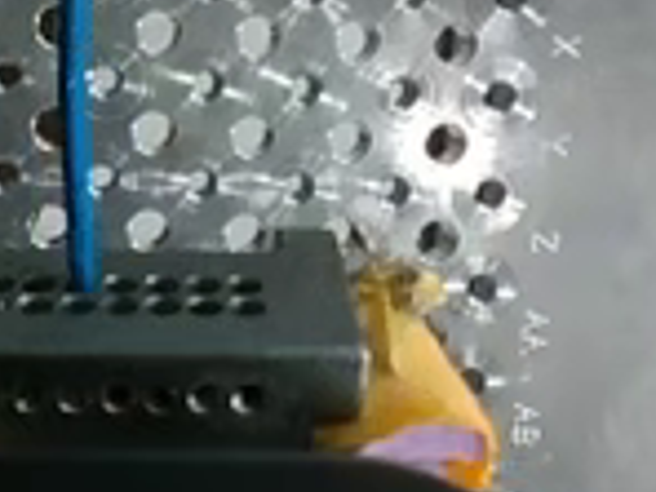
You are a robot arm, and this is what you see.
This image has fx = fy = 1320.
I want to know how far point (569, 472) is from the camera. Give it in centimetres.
about 30.1cm
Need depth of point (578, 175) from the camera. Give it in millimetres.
about 289mm
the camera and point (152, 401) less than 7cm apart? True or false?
false
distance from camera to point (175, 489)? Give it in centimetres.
about 8.4cm
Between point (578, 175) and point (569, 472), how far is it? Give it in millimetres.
about 65mm
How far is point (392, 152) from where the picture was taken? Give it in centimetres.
about 27.9cm
